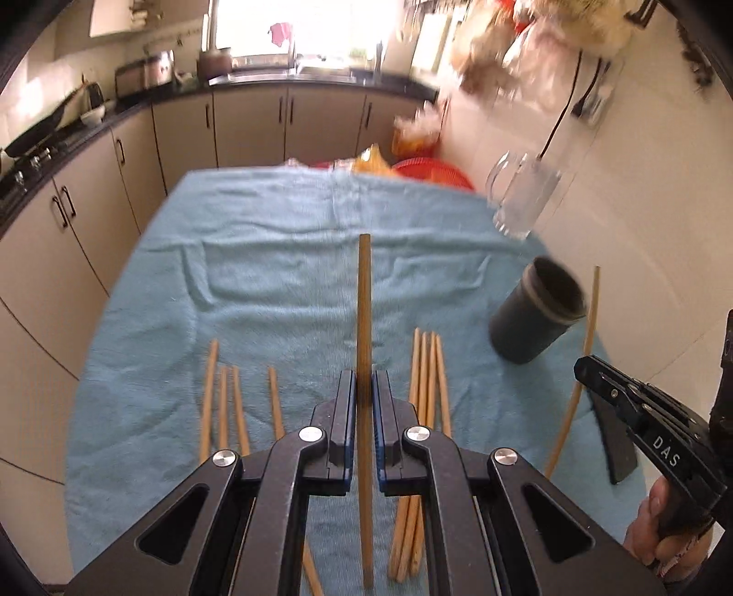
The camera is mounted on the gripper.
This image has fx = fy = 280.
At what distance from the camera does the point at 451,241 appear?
That's 40.4 centimeters.
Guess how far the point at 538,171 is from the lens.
The point at 538,171 sits about 37.3 centimeters away.
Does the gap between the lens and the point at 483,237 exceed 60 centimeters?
No
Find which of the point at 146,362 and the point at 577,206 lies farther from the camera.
The point at 577,206 is farther.
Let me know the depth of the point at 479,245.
Close to 41.6 centimeters.
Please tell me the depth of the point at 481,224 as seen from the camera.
Close to 46.8 centimeters.
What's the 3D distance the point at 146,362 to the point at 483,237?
Approximately 49.6 centimeters.
